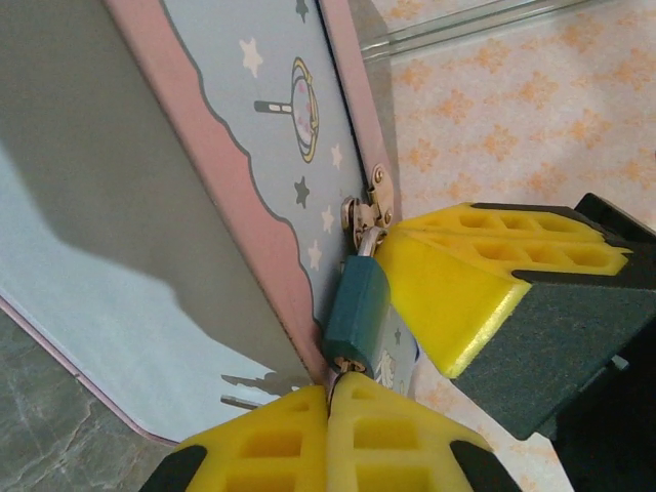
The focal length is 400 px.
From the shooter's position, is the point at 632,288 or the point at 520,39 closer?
the point at 632,288

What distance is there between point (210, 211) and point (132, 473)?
0.17 m

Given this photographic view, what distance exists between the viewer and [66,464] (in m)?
0.16

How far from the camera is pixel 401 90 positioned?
28.24 inches

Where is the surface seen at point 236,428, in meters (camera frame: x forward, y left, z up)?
(0.069, 0.015, -0.031)

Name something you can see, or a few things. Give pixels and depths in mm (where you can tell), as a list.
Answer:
- padlock [357,302]: 92 mm
- key [333,375]

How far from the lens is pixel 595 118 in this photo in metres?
0.59

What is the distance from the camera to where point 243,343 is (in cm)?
9.6

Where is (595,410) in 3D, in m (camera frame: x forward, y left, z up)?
(0.116, -0.079, -0.048)

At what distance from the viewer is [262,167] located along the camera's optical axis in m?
0.08

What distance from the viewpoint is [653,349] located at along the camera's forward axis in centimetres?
10.7

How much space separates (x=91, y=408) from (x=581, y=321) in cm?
18.5

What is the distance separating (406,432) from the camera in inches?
2.69

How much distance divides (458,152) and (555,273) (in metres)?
0.63

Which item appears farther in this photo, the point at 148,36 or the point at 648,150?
the point at 648,150

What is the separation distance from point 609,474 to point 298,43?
137mm

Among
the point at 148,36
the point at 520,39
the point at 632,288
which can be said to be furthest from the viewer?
the point at 520,39

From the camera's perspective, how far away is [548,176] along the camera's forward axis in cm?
62.2
